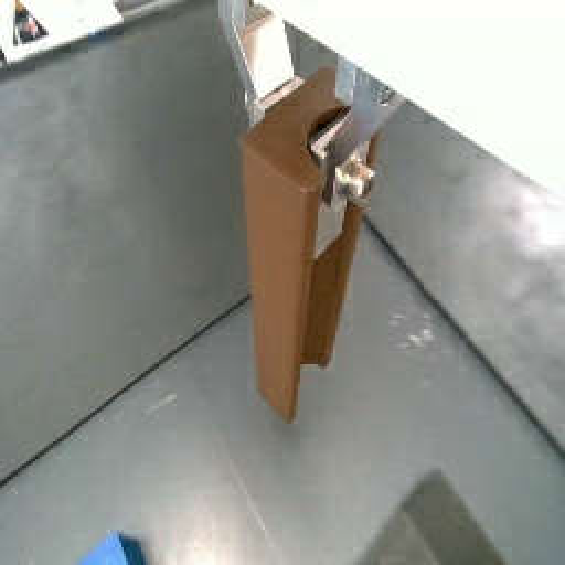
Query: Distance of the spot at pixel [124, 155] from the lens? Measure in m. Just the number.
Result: 0.296
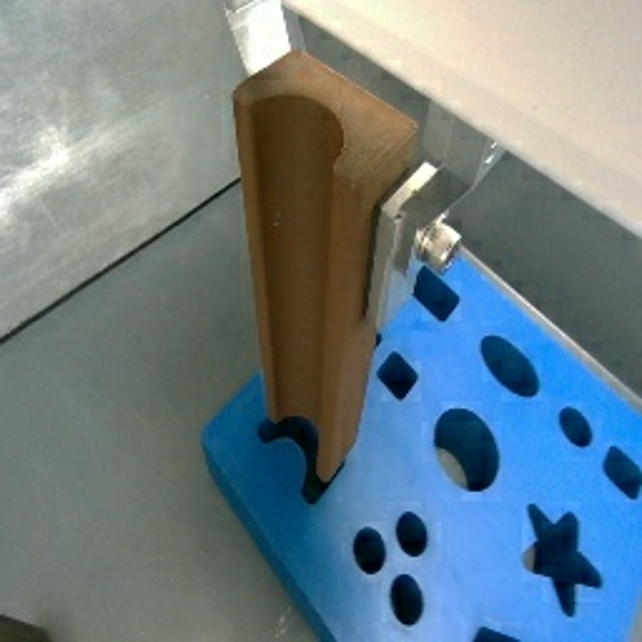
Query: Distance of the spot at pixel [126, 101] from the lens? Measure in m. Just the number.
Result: 0.354
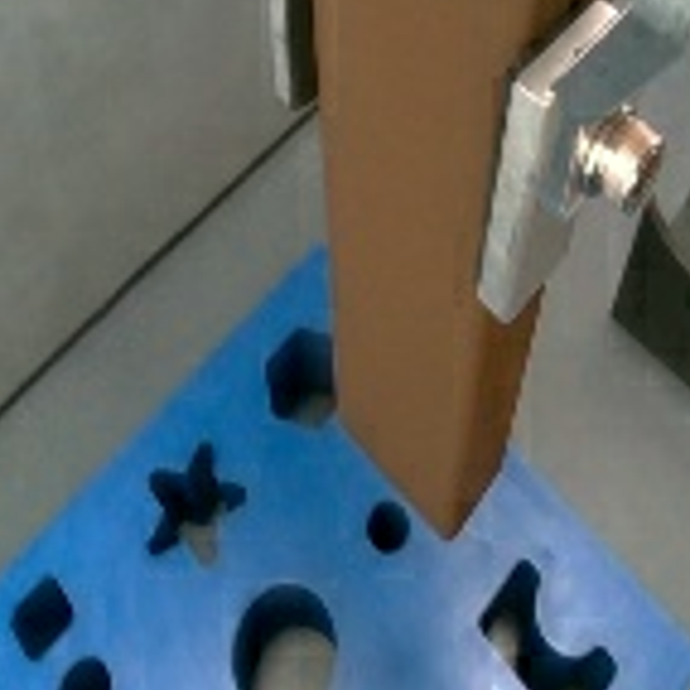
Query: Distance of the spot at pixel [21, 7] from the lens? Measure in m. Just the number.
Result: 0.407
